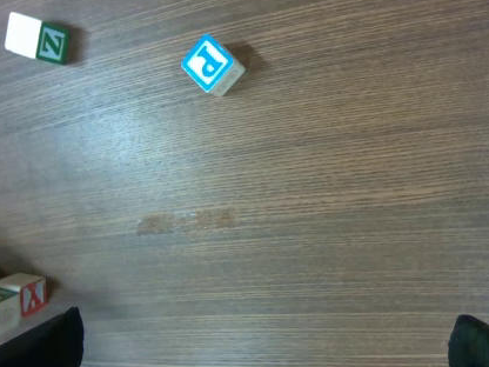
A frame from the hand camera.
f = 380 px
> If this picture were rotated 90 degrees clockwise, which of the blue-framed cube at pixel (212, 65) or the wooden letter cube at pixel (26, 284) would be further left?
The wooden letter cube
> If a reach ended at the blue-framed cube at pixel (212, 65) instead of the wooden letter cube at pixel (26, 284), which way must the arm go to fix it, right or left?
Left
> Where would you grab the wooden letter cube at pixel (26, 284), its right or left side, to pull it out toward the nearest side edge of the image?
Left
